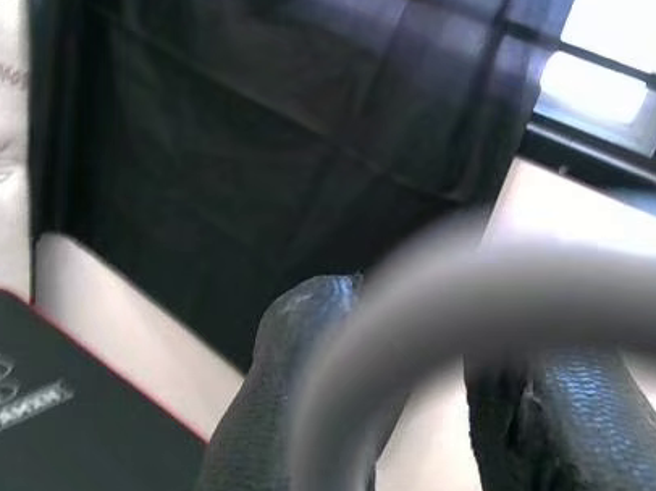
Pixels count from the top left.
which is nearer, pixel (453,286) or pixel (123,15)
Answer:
pixel (453,286)
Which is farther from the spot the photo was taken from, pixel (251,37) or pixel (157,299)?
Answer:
pixel (157,299)
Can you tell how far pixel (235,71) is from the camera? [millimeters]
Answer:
871
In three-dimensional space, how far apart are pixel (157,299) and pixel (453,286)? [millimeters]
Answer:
1034
